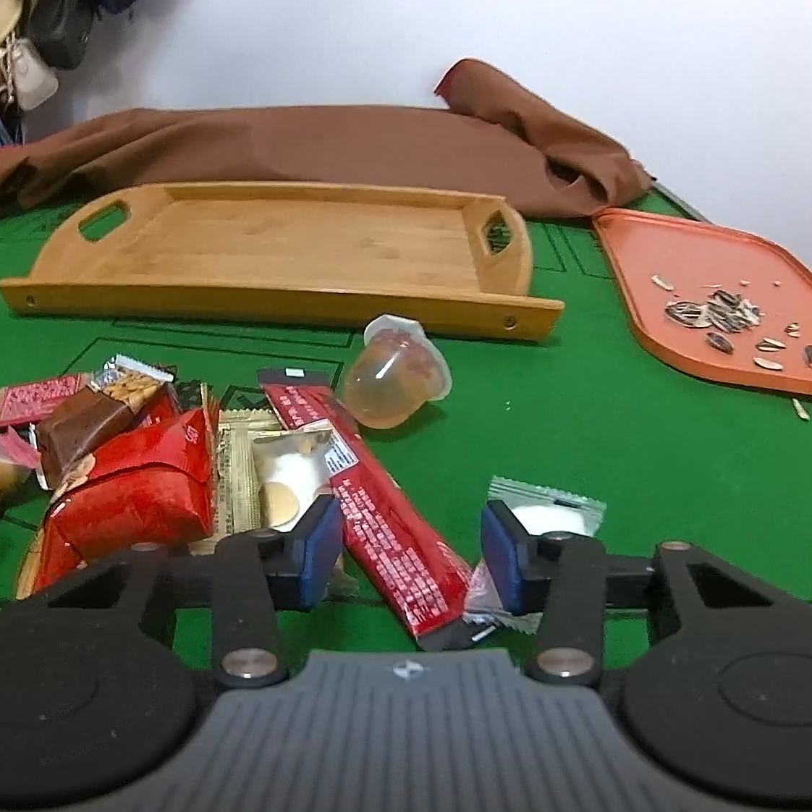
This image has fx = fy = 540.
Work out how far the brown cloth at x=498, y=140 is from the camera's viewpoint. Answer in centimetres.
61.3 centimetres
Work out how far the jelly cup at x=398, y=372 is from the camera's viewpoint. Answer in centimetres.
22.9 centimetres
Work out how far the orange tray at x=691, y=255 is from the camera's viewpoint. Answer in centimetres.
49.2 centimetres
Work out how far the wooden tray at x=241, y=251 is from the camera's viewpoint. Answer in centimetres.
38.7 centimetres
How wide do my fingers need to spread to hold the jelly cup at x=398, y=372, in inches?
1.8 inches
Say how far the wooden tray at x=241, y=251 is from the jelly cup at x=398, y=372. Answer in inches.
8.7 inches
